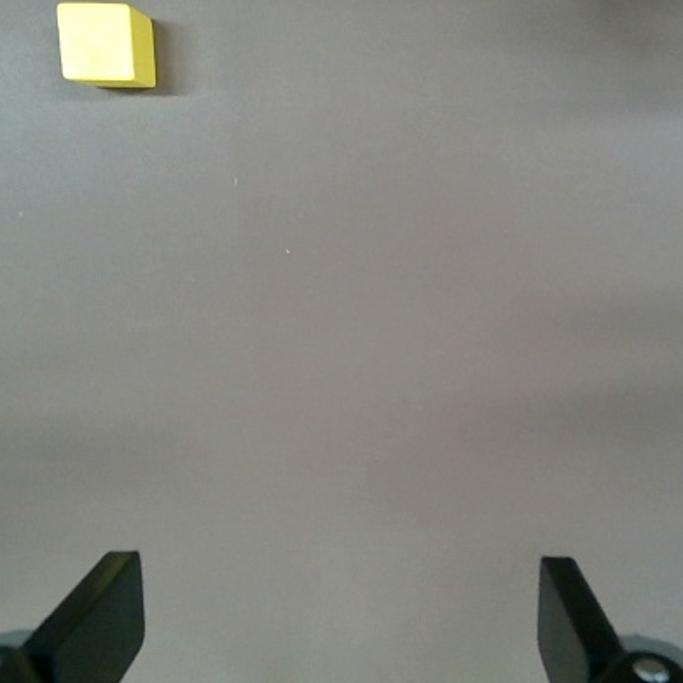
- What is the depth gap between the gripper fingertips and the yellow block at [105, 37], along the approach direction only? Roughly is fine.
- 0.32 meters
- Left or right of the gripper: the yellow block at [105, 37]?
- Left
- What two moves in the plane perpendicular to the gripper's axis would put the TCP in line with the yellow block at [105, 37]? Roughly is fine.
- 0.18 meters left; 0.22 meters up
